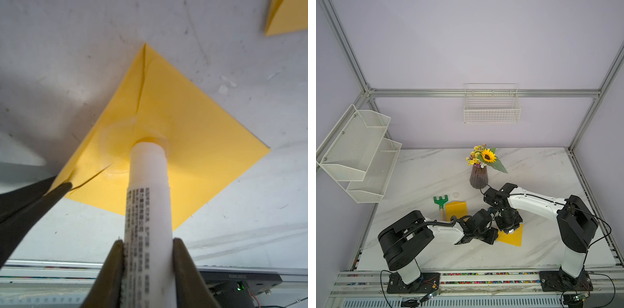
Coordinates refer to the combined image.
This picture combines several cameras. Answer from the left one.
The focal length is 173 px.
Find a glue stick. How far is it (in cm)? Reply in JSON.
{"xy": [146, 181], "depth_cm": 9.2}
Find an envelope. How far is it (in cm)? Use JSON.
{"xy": [201, 139], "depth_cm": 11.2}
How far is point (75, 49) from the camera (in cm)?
7.6
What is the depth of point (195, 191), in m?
0.142
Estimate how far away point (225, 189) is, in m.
0.146
